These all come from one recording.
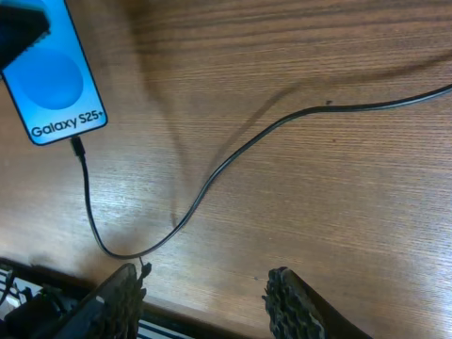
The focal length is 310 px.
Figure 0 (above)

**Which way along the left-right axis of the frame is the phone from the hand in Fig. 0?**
Left.

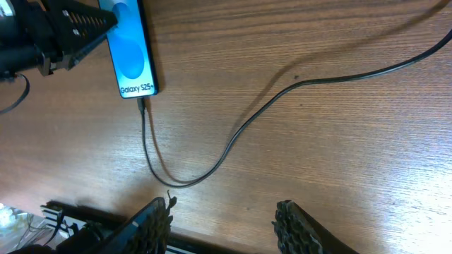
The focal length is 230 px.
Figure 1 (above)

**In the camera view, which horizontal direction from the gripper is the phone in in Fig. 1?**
Left.

